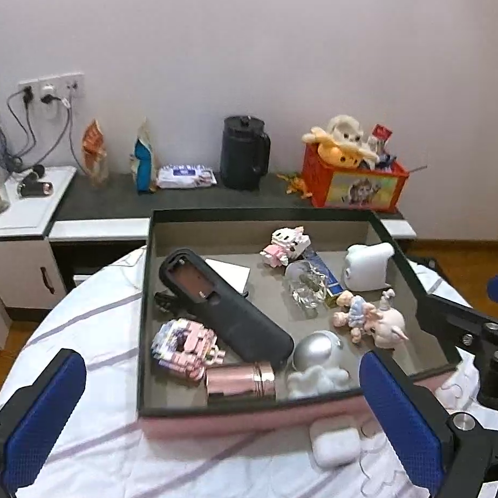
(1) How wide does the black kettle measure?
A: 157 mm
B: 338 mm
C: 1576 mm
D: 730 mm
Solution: A
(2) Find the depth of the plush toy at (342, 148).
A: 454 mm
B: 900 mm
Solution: B
